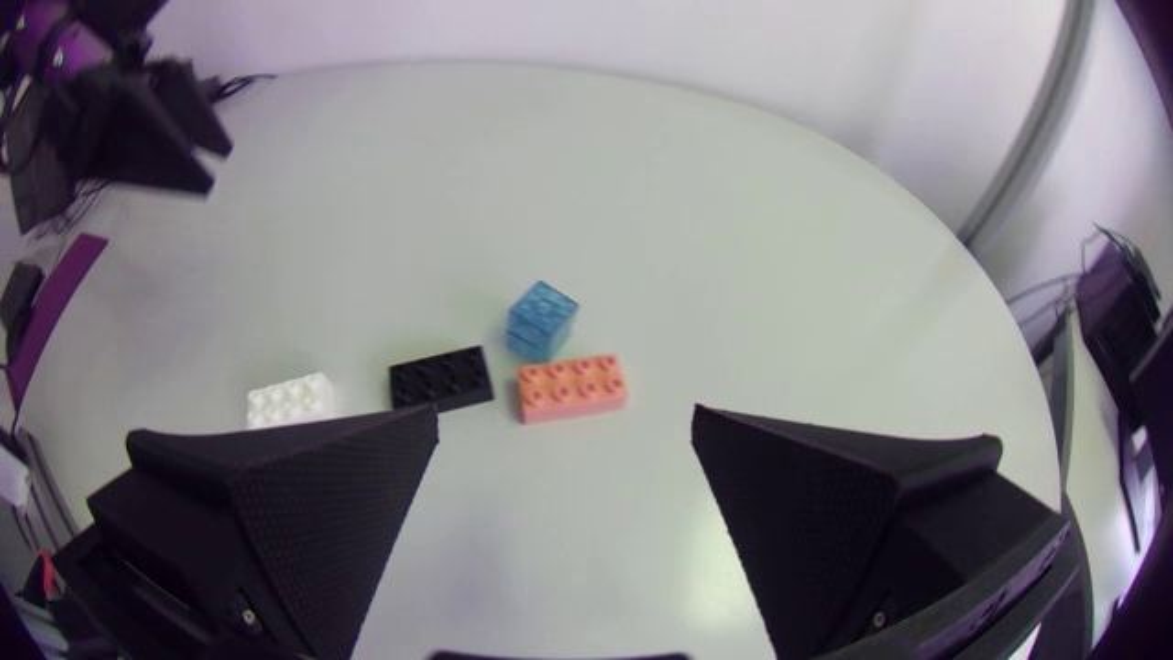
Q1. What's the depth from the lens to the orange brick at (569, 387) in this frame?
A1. Around 240 millimeters.

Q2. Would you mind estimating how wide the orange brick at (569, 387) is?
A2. Around 35 millimeters.

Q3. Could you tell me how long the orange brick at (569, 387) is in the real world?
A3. Around 62 millimeters.

